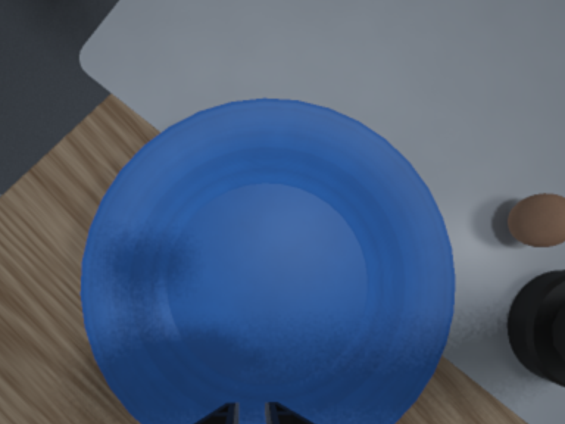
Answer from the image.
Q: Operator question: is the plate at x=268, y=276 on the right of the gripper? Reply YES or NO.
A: YES.
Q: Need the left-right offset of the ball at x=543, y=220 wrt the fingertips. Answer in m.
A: 0.203 meters to the right.
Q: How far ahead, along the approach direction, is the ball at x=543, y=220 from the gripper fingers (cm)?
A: 9.4 centimeters.
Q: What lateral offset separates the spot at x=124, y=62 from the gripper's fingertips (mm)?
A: 97 millimeters to the left.
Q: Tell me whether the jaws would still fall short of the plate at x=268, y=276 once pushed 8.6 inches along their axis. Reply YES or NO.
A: NO.
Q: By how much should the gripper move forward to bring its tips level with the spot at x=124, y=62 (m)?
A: 0.115 meters.
